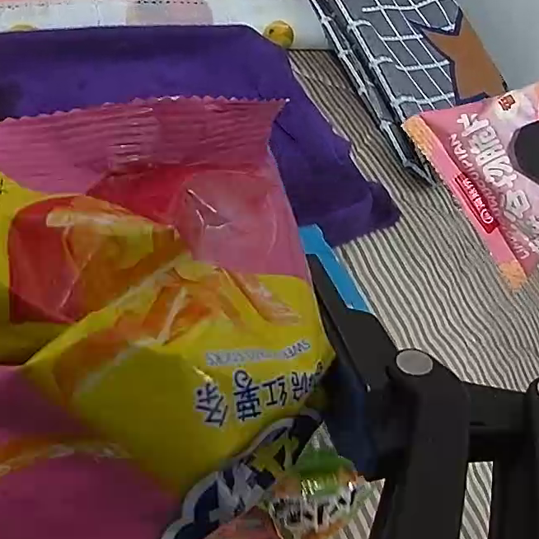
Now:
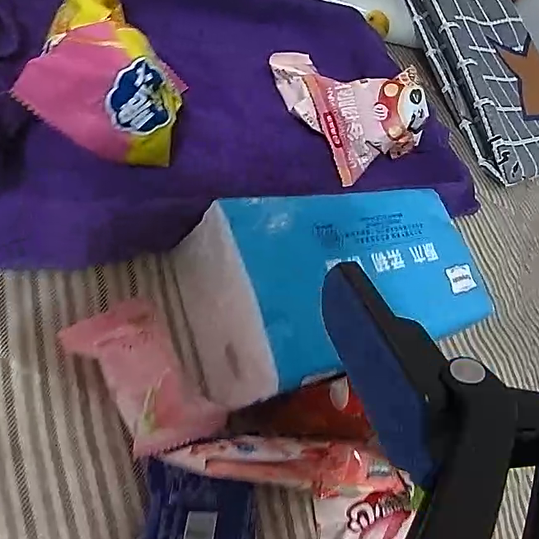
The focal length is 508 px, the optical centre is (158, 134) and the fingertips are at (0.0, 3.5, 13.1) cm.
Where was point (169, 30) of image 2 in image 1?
[47, 90]
